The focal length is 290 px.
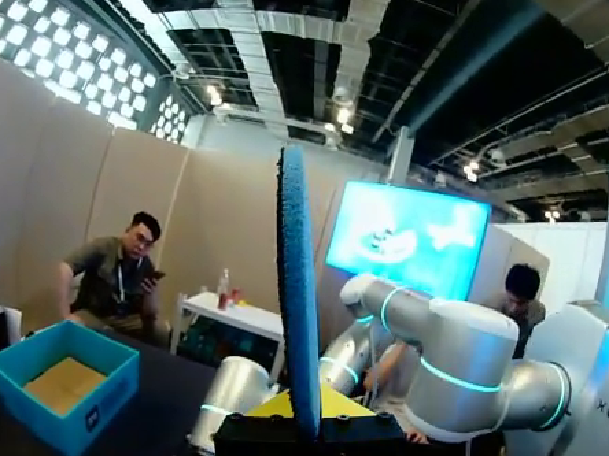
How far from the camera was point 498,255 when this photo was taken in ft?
6.507

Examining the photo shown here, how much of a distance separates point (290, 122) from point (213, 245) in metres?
5.123

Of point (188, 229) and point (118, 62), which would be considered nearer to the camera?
point (188, 229)

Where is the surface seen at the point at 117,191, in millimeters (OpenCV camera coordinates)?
(-1621, -386, 2146)

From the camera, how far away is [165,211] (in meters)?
2.512

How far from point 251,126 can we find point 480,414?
8.042 metres

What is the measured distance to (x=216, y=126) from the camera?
7.501m

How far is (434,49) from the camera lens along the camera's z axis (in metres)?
3.408

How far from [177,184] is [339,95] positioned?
3.814 metres

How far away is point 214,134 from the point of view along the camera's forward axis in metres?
7.478

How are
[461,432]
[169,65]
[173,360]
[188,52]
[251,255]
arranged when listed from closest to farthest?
[461,432]
[173,360]
[251,255]
[188,52]
[169,65]

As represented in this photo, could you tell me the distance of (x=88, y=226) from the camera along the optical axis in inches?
77.88

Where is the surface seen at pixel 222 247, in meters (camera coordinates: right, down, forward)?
(-0.708, 0.154, 2.450)

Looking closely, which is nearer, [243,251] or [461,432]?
[461,432]

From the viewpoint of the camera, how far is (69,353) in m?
0.655

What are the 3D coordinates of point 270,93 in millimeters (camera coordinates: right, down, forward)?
(-703, -2850, 5623)

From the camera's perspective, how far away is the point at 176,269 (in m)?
2.487

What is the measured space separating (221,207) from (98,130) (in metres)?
1.343

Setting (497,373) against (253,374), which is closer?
(497,373)

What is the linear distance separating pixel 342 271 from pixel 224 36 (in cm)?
470.0

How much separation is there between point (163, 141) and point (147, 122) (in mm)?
4303

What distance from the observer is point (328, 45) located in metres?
4.062

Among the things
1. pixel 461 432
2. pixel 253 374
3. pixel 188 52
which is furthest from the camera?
pixel 188 52
